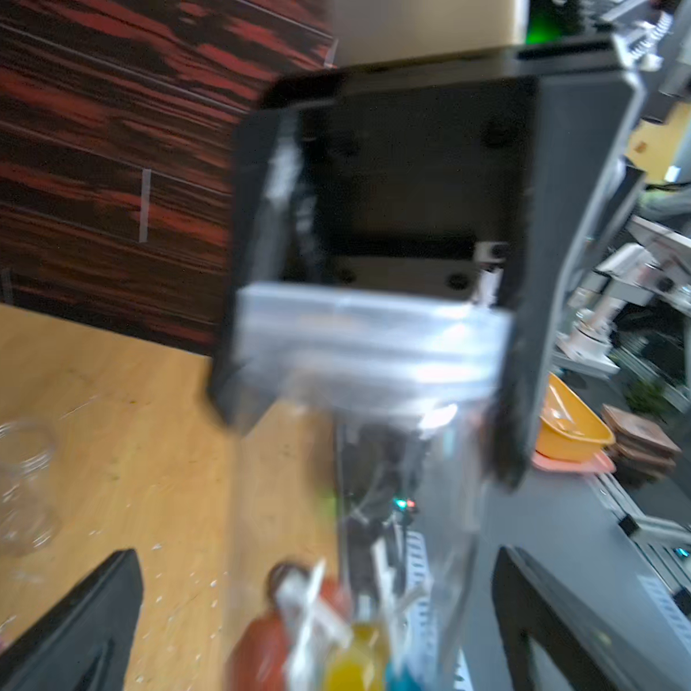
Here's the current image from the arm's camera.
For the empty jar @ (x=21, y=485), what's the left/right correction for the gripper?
9.7 inches left
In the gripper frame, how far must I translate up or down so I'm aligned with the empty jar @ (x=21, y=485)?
6.1 inches down
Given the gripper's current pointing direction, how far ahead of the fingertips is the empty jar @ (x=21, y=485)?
7.2 inches
